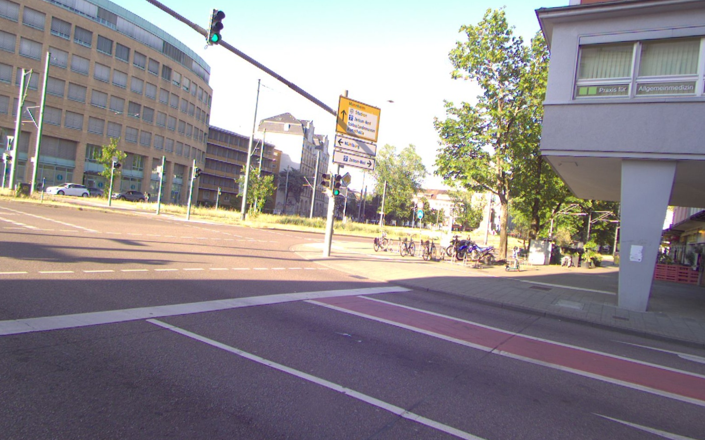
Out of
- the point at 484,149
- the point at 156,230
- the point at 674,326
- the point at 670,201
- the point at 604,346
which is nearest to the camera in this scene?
the point at 604,346

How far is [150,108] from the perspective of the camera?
229 ft

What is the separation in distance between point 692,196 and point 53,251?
22.1 m

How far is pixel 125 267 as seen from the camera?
9.01m

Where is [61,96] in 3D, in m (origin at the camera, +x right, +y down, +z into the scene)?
(-36.87, -15.00, 58.17)

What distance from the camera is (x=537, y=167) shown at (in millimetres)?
35315

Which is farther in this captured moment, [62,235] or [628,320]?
[62,235]

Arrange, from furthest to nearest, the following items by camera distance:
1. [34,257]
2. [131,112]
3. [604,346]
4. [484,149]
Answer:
[131,112] → [484,149] → [34,257] → [604,346]

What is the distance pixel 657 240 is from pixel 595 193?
10033 millimetres

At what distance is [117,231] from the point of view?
51.7 feet

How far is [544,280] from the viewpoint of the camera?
19574 mm

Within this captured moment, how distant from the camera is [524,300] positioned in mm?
12166

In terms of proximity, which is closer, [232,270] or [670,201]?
[232,270]

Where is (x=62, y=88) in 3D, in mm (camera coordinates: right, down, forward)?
(-36656, -16005, 58170)

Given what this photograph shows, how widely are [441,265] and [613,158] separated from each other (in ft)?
32.7

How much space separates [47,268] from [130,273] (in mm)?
1294

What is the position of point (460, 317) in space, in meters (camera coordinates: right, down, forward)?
(2.11, 1.83, 8.92)

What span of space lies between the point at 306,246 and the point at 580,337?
14471 mm

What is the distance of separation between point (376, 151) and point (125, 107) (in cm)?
5905

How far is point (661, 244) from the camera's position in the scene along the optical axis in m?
12.3

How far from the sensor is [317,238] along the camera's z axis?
96.9ft

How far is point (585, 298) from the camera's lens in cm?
1398
